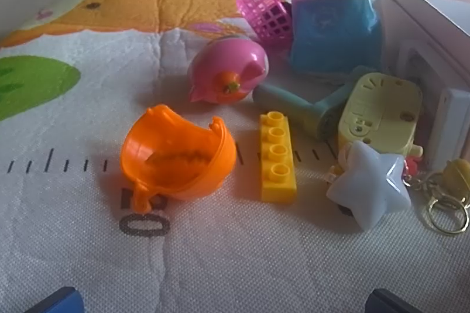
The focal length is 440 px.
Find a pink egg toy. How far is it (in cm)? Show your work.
Pixel: (228, 69)
Opposite edges: (188, 71), (268, 71)
Size in pixels = 268 - 188 = 80 px
Actual size: about 4.6 cm
Distance = focal length * actual size / size in pixels = 440 * 4.6 / 80 = 25.3 cm
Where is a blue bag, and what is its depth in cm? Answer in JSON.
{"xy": [333, 28], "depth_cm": 27.6}
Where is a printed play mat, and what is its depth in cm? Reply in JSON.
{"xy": [222, 271], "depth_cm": 16.9}
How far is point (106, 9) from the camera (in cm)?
40.9
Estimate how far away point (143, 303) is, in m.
0.16
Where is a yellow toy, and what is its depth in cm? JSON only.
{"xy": [380, 110], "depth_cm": 21.3}
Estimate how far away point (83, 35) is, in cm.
35.4
